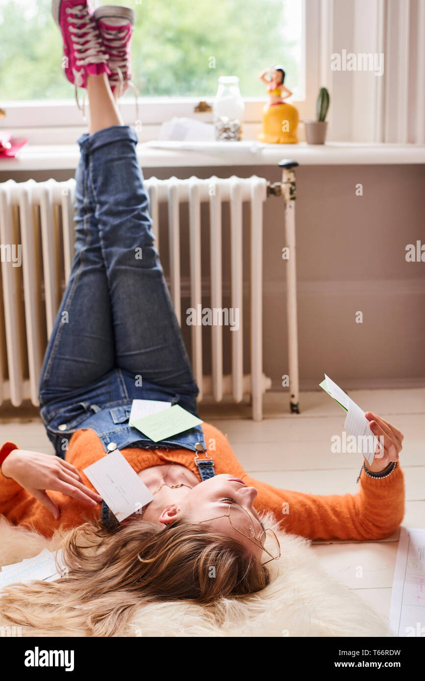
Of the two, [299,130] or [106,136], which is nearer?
[106,136]

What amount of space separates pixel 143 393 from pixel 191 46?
116 cm

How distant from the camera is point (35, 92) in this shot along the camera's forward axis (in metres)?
1.97

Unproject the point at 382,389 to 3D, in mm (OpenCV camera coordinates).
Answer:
(536, 154, 1978)

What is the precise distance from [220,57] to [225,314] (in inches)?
32.2

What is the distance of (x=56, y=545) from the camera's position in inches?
41.4

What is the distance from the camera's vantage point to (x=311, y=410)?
184 cm

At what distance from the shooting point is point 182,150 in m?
1.75

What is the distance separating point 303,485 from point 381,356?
733 mm

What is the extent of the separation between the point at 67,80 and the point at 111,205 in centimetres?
72

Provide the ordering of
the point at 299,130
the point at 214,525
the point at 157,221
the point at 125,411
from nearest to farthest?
the point at 214,525 → the point at 125,411 → the point at 157,221 → the point at 299,130

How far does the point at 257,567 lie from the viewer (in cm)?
92

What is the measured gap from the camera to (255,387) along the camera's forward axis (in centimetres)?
176

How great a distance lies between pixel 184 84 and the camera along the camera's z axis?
6.50 feet

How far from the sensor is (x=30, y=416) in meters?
1.84

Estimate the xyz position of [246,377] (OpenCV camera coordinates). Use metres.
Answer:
(0.10, 0.11, 1.81)

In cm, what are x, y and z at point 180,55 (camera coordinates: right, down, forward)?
(-10, -89, 195)

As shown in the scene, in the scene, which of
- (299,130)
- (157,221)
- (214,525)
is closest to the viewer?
(214,525)

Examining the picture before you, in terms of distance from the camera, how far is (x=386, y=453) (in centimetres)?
108

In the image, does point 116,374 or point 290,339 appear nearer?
point 116,374

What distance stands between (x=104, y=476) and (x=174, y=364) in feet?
1.32

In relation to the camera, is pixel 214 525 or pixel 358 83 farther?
pixel 358 83

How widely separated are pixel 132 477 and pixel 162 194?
2.83 ft
